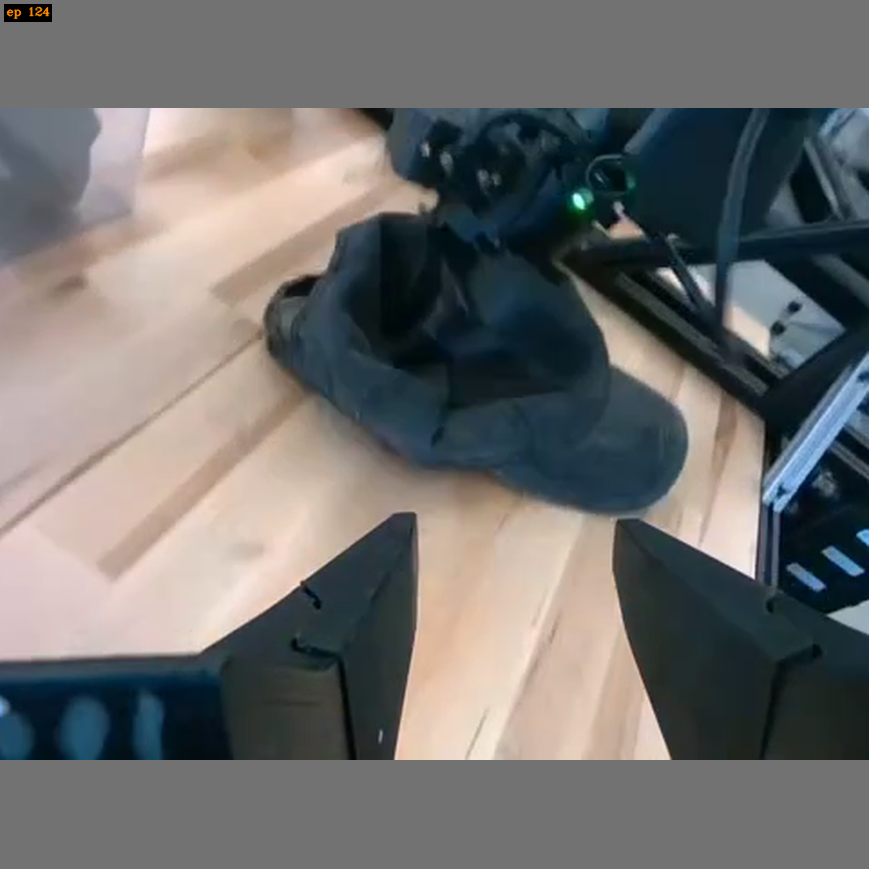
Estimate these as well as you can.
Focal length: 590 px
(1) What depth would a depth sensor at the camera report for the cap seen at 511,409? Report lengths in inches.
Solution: Roughly 11.9 inches.
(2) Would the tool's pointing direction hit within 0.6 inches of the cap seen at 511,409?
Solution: no
